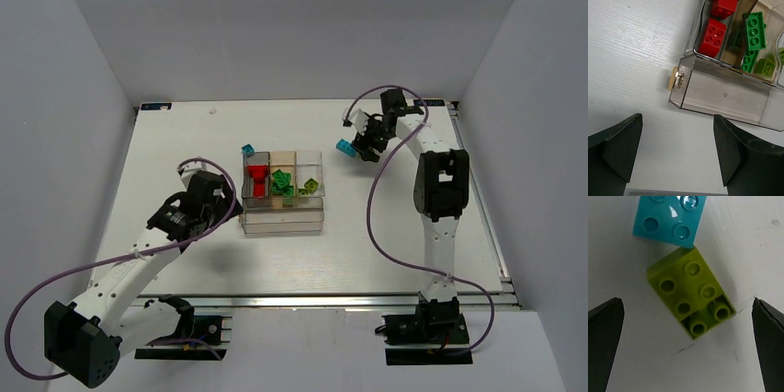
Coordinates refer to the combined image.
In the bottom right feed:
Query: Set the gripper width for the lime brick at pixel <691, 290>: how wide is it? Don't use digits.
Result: three centimetres
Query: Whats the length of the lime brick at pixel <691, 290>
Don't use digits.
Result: five centimetres
